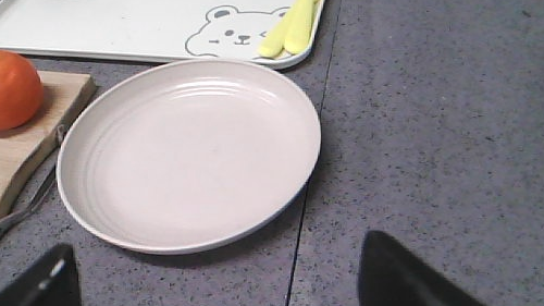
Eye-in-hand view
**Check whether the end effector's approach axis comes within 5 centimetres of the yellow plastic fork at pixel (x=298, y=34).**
no

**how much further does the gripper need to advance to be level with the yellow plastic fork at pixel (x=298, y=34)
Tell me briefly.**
40.4 centimetres along the approach axis.

